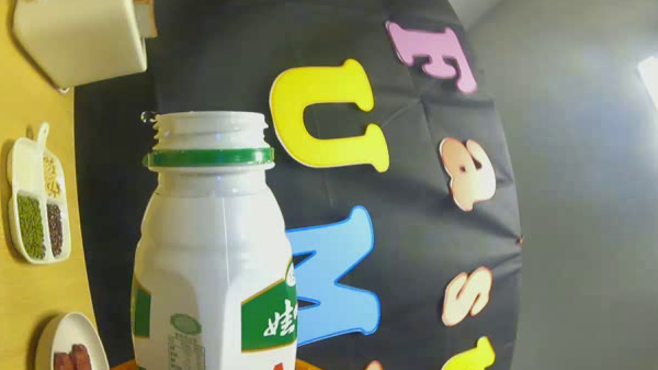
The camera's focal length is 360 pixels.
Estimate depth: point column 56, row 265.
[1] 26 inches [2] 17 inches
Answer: [2]
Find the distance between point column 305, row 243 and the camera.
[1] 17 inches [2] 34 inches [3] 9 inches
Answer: [2]
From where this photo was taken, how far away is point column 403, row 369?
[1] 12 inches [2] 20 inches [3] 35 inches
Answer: [3]
